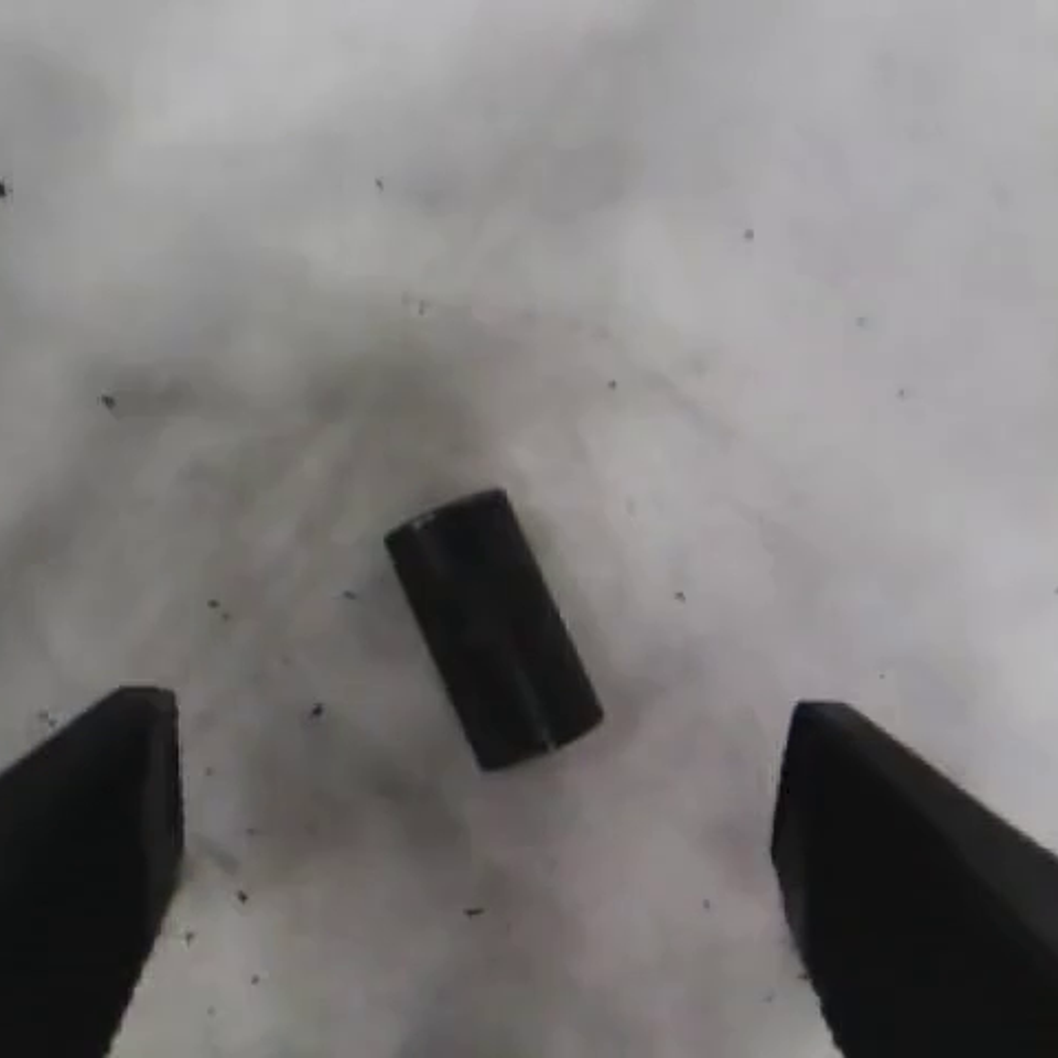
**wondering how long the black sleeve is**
3.5 centimeters.

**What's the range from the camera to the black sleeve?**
I'd say 13.9 centimeters.

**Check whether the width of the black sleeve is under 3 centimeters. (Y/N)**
Y

